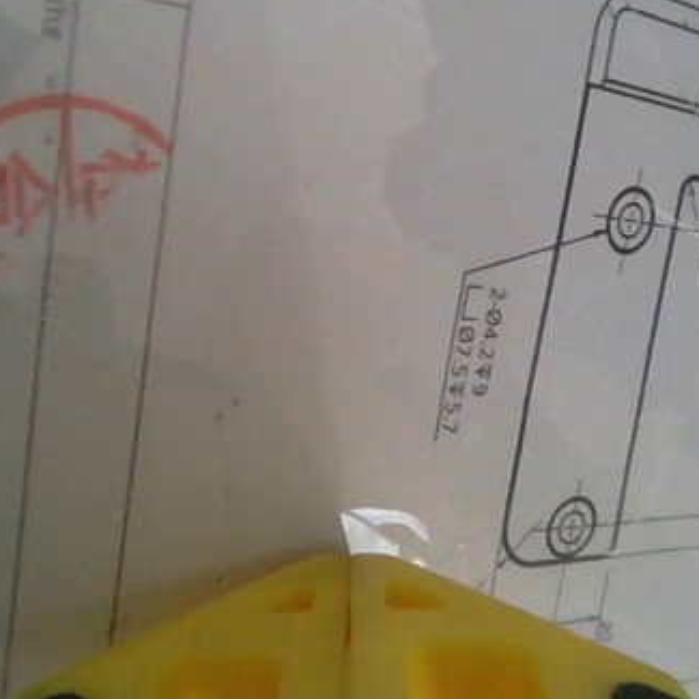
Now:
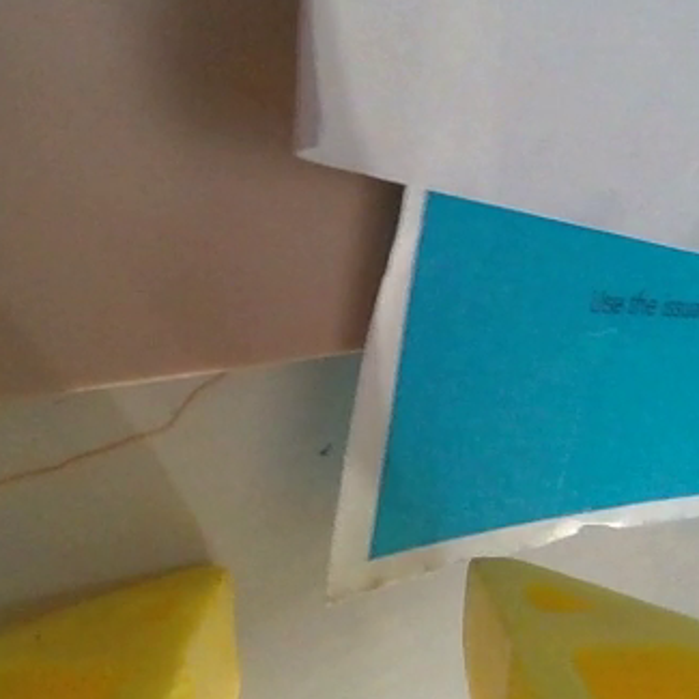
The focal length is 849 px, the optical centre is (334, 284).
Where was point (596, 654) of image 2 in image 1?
on the gripper
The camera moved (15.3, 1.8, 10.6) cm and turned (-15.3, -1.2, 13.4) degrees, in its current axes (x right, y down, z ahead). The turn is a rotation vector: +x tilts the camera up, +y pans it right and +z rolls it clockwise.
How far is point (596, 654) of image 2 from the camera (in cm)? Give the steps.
Same point in image 1: it moves with the camera, so can't triangulate
Depth by eye ≈ 7.0 cm
